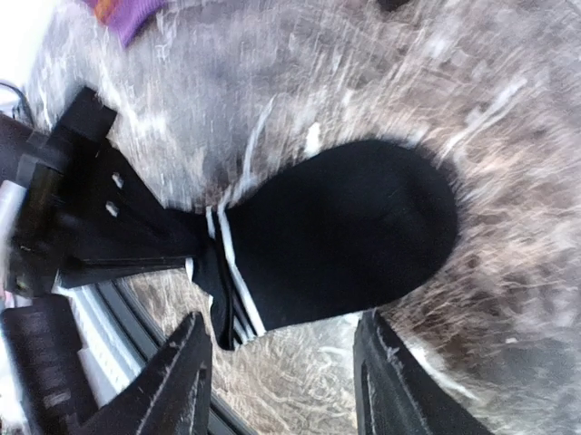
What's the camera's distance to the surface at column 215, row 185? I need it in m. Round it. 0.18 metres
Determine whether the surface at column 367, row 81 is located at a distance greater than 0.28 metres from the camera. nope
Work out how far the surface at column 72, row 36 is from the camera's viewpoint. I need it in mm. 328 millimetres
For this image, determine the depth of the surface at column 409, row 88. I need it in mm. 125 millimetres
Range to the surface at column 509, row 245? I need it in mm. 105 millimetres
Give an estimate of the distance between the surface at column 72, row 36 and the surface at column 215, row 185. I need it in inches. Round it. 15 inches
